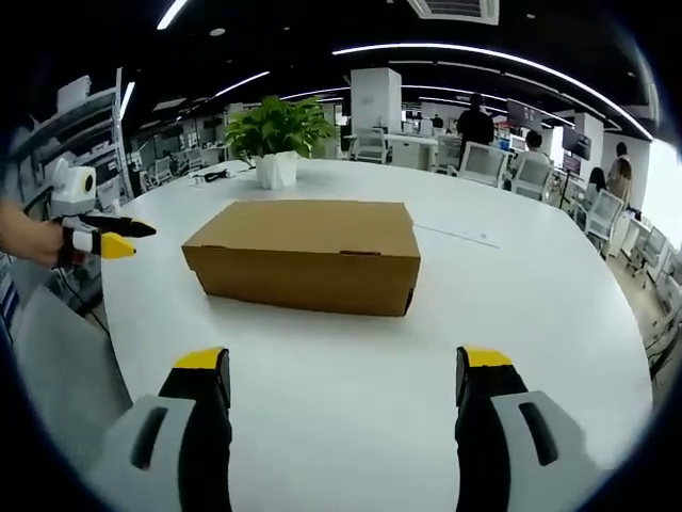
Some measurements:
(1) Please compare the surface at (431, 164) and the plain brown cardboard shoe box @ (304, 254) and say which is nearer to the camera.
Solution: the plain brown cardboard shoe box @ (304, 254)
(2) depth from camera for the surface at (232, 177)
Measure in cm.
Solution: 99.1 cm
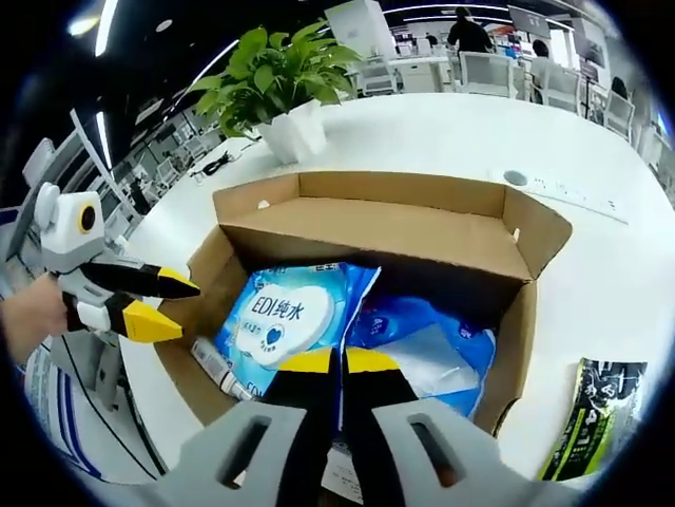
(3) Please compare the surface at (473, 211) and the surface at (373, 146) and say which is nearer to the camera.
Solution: the surface at (473, 211)
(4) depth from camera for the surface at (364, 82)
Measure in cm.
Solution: 240.5 cm
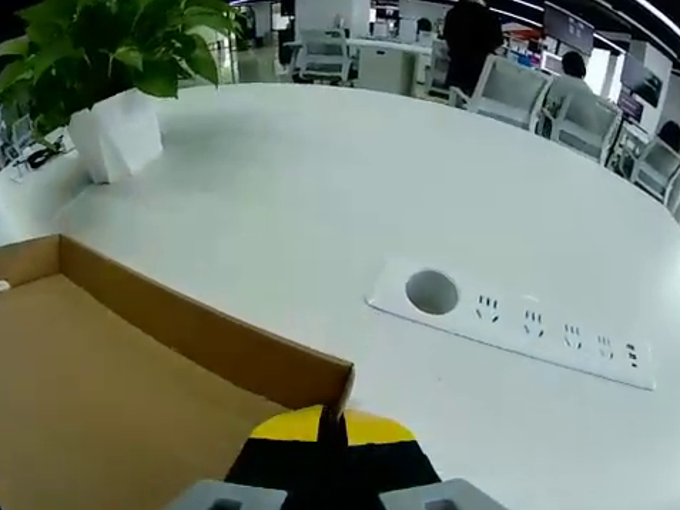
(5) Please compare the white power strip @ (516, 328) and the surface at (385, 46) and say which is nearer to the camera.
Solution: the white power strip @ (516, 328)
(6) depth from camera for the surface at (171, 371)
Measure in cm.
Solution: 15.6 cm
